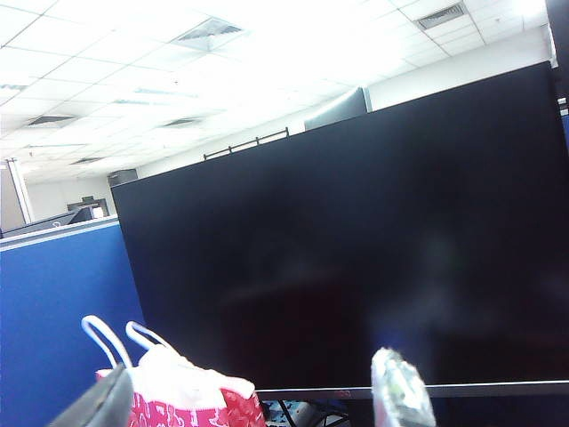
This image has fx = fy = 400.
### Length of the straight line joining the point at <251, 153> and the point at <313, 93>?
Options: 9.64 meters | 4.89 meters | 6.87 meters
6.87 meters

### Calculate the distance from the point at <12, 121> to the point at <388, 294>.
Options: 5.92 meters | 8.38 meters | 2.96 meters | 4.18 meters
5.92 meters

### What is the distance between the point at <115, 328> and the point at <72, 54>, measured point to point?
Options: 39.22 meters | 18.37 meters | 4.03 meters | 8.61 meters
4.03 meters

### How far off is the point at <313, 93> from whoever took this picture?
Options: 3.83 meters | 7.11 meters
7.11 meters

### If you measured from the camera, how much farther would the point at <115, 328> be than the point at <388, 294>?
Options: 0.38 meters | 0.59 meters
0.38 meters

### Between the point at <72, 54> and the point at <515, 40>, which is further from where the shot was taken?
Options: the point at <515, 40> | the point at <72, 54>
the point at <515, 40>

